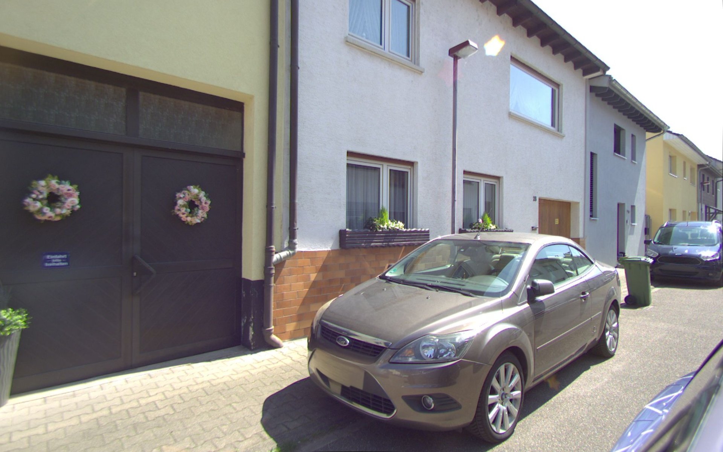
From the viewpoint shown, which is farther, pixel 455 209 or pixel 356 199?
pixel 455 209

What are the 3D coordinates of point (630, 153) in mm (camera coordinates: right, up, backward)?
(10749, 2595, -14669)

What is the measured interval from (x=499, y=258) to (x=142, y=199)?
452 cm

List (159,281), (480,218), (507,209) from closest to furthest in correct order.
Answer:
(159,281) < (480,218) < (507,209)

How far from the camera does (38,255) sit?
3416mm

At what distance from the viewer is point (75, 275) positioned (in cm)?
357

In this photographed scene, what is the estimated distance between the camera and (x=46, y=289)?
11.3ft

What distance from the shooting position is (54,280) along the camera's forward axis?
3.51 m

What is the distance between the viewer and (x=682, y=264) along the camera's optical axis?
9938 mm

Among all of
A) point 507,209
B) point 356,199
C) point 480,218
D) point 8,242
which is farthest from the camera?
point 507,209

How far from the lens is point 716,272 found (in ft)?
31.4

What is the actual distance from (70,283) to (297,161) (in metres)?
2.68

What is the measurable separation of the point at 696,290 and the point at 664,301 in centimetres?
231

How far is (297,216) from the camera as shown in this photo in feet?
15.7

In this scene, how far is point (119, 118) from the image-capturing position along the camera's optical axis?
3760 mm

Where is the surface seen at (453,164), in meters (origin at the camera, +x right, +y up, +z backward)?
(1.78, 1.00, -6.88)

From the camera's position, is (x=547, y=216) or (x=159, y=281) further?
(x=547, y=216)

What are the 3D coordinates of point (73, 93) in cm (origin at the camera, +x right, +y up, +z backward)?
(-286, 124, -377)

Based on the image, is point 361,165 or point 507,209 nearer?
point 361,165

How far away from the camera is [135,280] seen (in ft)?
12.8

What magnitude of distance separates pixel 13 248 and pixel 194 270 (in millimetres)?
1568

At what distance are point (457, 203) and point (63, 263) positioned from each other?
605cm

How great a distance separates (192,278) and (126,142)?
5.10 ft
